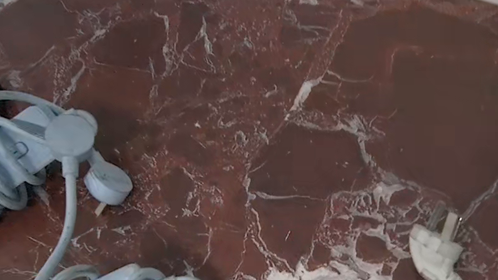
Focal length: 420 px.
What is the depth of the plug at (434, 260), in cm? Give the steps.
Real size ≈ 3.0 cm
Edges: (414, 264), (459, 256)
Size in pixels = √((459 - 414)² + (264 - 256)²) = 46 px
Depth = focal length · real size / size in pixels = 420 · 3.0 / 46 = 27.4 cm
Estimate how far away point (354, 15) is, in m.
0.422
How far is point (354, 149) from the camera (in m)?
0.354
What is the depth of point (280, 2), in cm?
45.2
